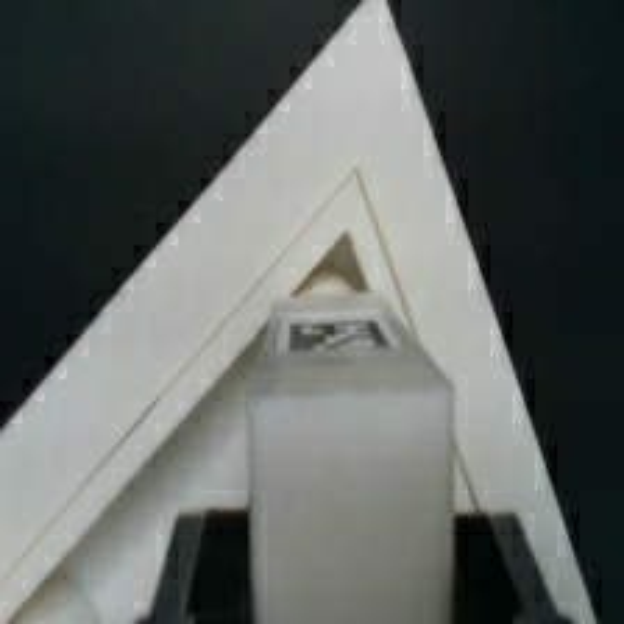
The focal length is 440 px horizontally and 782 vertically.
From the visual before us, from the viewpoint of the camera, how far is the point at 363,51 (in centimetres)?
12.3

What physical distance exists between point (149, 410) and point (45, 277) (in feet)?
0.184

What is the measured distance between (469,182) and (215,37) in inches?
3.61

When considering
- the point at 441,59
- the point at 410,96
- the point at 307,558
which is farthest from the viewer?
the point at 441,59

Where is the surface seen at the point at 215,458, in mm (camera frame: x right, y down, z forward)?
(-36, 31, 159)

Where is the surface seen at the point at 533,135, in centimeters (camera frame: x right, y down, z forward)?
(7.6, -3.4, 15.4)

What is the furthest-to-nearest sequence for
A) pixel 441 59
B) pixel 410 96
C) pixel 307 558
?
pixel 441 59
pixel 410 96
pixel 307 558

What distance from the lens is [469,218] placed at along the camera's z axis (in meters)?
0.156

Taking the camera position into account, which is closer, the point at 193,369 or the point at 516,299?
the point at 193,369

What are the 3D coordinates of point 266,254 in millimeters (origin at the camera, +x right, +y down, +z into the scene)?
(-14, -8, 126)

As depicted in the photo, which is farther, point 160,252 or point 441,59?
point 441,59

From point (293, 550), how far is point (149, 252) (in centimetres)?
11.1

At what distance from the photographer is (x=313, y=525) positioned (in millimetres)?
61

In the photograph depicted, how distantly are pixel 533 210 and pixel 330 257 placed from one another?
76 millimetres

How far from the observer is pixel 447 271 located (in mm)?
129

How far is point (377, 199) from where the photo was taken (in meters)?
0.126

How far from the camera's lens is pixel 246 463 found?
0.159 m

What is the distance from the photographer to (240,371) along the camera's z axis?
0.156 meters

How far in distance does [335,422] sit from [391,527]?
12 millimetres

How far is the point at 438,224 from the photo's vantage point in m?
0.128

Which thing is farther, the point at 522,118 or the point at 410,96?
the point at 522,118

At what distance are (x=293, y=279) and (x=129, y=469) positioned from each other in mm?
58

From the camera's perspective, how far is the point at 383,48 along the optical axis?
0.404 feet
